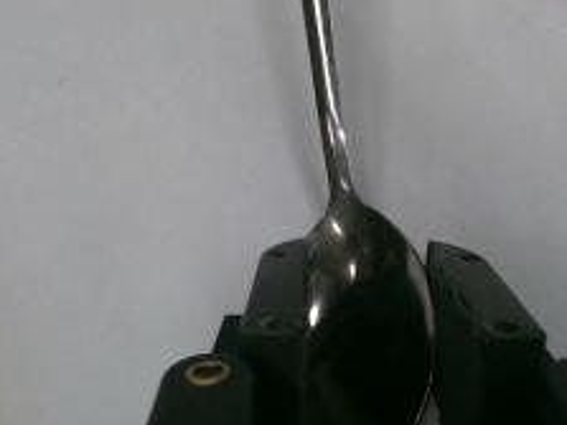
* **the metal spoon at (359, 321)/the point at (179, 278) farther from lens:** the point at (179, 278)
* **the point at (258, 128) depth (from camera):** 0.130 m
* **closer to camera (the point at (263, 273) vs the point at (479, 29)):** the point at (263, 273)
* **nearer the camera, the point at (565, 349) or the point at (509, 380):** the point at (509, 380)
* **Euclidean distance the metal spoon at (359, 321) to the point at (565, 349):** 0.047 m
* **the point at (36, 243) depth from viewpoint:** 0.124 m
